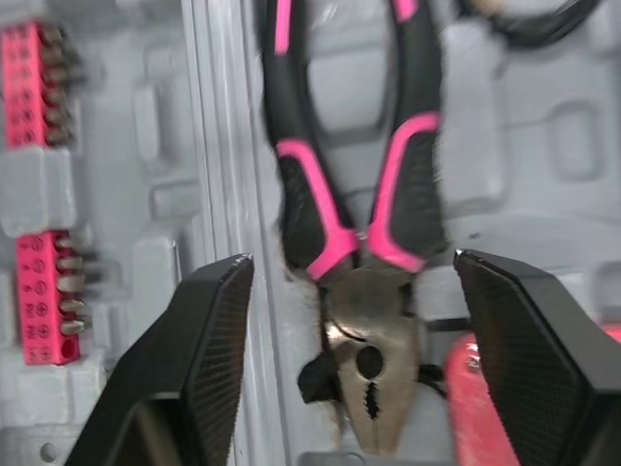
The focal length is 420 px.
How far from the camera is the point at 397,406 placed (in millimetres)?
123

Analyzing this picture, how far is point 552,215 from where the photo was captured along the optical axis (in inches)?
4.79

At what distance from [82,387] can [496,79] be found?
0.170 metres

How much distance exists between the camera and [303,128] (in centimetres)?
13.1

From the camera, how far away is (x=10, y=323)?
0.155 m

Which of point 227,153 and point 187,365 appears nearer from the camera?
point 187,365

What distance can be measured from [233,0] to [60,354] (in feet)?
0.446

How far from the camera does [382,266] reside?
0.404 ft

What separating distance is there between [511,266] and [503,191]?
4.4 centimetres

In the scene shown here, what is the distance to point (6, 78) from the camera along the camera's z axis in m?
0.154

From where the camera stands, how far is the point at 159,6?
0.147 metres

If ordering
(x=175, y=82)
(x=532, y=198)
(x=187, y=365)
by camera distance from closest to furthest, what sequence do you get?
(x=187, y=365) → (x=532, y=198) → (x=175, y=82)

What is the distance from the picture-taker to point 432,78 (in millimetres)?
121

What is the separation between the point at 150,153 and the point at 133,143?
0.035ft

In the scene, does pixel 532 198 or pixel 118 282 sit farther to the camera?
pixel 118 282

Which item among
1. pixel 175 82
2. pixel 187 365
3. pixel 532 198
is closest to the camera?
pixel 187 365

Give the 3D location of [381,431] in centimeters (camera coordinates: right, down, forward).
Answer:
(2.1, 5.9, 12.4)

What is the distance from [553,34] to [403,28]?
4.4 cm

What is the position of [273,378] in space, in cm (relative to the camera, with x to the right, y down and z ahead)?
(-1.2, 4.6, 13.4)

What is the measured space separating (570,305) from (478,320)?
0.112ft

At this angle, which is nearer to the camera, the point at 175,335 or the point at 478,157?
the point at 175,335

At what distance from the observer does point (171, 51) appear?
5.91 inches

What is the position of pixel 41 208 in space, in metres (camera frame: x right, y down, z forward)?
(-0.095, -0.009, 0.148)
